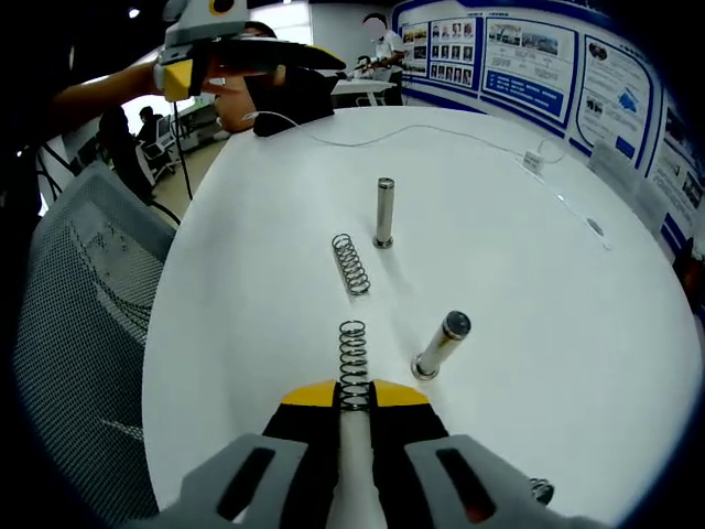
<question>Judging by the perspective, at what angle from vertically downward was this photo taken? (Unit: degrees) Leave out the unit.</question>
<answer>42</answer>
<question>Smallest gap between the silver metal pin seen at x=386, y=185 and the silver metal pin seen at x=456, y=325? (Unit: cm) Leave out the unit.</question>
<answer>10</answer>
